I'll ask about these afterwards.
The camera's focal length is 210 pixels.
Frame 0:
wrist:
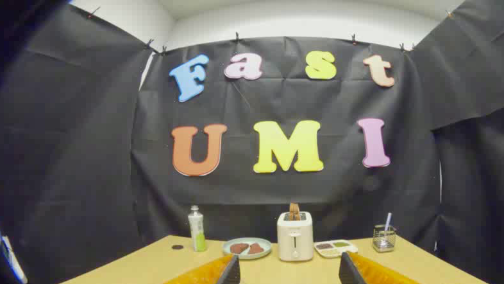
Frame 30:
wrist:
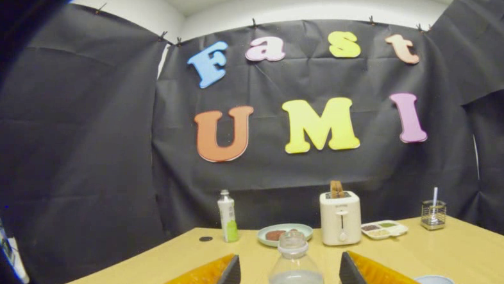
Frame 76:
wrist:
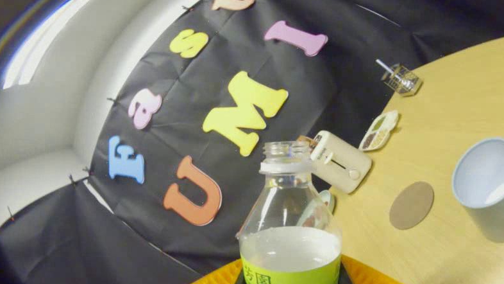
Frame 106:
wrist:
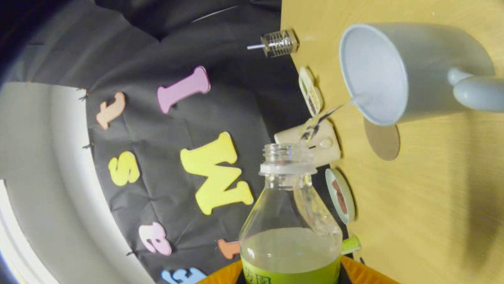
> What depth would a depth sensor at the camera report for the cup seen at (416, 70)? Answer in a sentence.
In this image, the depth of the cup seen at (416, 70) is roughly 2.8 inches.
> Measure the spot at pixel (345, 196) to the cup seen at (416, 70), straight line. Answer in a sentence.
The direct distance between the spot at pixel (345, 196) and the cup seen at (416, 70) works out to 18.1 inches.
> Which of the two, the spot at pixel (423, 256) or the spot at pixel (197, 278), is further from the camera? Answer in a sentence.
Comparing how far the spot at pixel (423, 256) and the spot at pixel (197, 278) are from the camera, the farther is the spot at pixel (197, 278).
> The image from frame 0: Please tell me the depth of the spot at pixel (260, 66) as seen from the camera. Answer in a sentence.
The spot at pixel (260, 66) has a depth from the camera of 46.8 inches.
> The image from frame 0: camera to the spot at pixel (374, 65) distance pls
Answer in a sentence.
The distance from the camera to the spot at pixel (374, 65) is 42.8 inches.
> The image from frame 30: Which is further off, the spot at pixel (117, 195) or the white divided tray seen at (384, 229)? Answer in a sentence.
Comparing the white divided tray seen at (384, 229) and the spot at pixel (117, 195), the more distant object is the spot at pixel (117, 195).
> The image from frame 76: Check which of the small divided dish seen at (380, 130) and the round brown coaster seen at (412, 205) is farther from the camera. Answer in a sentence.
Looking at the small divided dish seen at (380, 130) and the round brown coaster seen at (412, 205), the one further back is the small divided dish.
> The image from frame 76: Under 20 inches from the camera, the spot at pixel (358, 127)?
no
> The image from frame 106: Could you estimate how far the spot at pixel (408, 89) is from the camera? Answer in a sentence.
The spot at pixel (408, 89) has a depth from the camera of 3.0 inches.
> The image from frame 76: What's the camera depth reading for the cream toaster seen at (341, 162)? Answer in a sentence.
The estimated depth of the cream toaster seen at (341, 162) from the camera is 18.6 inches.
